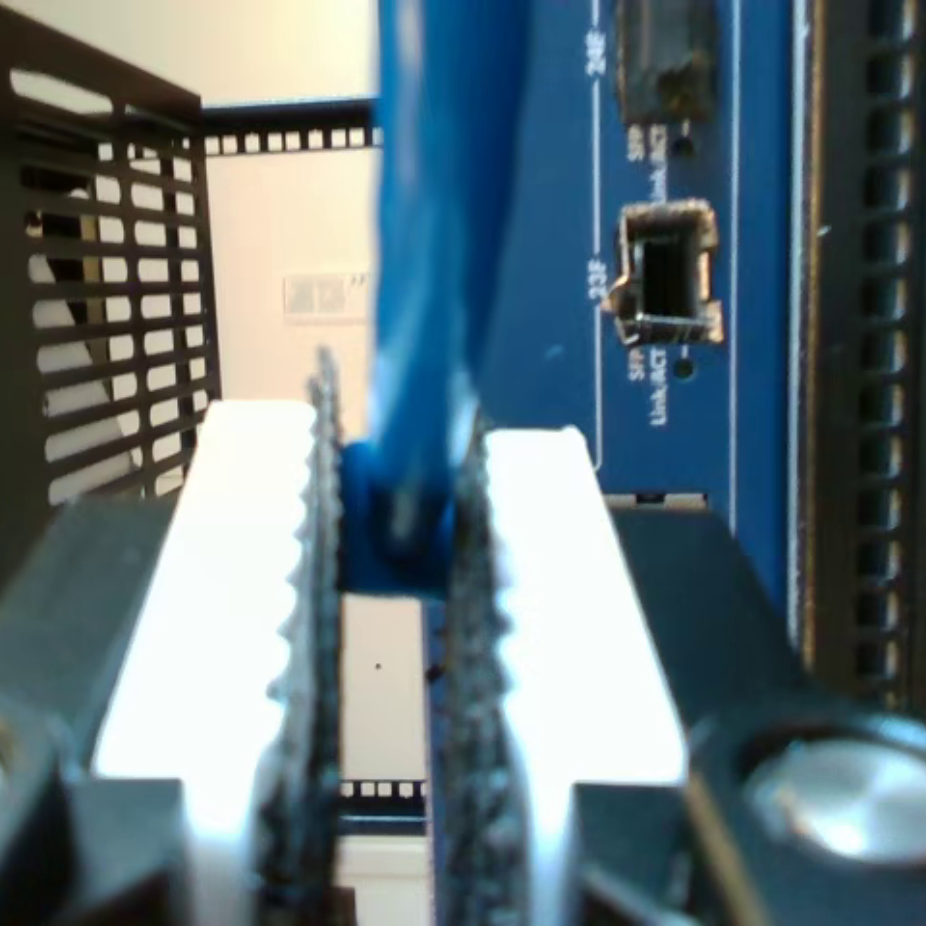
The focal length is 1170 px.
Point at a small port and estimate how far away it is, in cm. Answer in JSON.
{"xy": [666, 292], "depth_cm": 14.4}
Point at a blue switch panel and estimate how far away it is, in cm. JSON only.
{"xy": [753, 386], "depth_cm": 14.4}
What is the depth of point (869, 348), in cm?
13.2
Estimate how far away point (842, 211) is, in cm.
12.9
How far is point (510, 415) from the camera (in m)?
0.153
